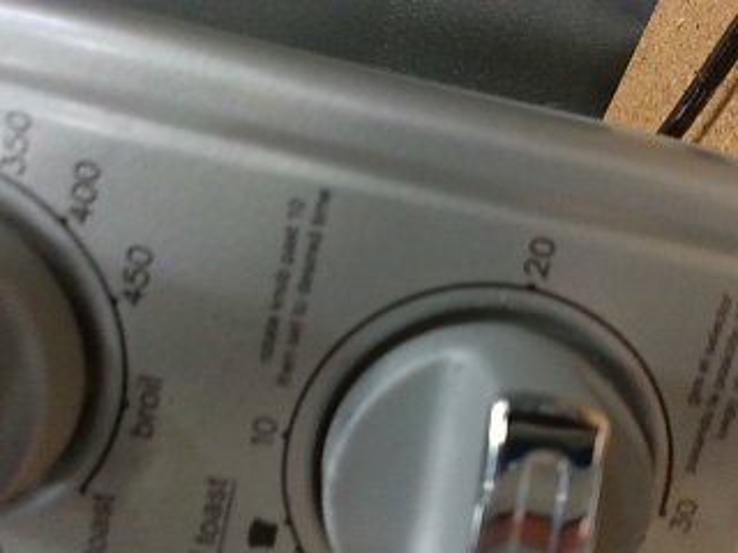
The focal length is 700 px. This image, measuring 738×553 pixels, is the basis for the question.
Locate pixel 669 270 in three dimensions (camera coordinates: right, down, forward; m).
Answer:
(0.030, 0.000, 0.075)

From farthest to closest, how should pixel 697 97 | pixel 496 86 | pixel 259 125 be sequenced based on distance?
1. pixel 496 86
2. pixel 697 97
3. pixel 259 125

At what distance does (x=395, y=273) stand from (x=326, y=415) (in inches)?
0.70

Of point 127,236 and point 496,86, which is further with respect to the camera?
point 496,86

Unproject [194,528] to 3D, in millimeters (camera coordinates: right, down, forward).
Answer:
(-21, 29, 80)

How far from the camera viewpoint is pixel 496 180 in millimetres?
72

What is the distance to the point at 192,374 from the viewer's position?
0.248ft

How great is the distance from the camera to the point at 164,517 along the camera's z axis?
3.13 inches

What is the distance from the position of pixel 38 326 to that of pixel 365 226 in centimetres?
3.4

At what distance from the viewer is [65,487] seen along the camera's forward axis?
0.078 m

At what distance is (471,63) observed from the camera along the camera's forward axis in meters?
0.318

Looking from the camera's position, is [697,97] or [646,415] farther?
[697,97]

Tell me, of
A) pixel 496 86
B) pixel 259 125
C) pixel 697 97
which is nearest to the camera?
pixel 259 125

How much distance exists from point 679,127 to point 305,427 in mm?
204

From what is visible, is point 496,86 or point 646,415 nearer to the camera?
point 646,415

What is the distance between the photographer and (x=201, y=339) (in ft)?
0.246

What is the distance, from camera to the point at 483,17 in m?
0.308

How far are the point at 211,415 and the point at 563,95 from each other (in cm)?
28.7

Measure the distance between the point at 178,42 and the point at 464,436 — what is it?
48mm

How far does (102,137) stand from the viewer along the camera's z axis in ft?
0.232

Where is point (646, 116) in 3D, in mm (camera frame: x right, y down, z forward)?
(107, -64, 287)

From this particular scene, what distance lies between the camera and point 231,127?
7.1 centimetres
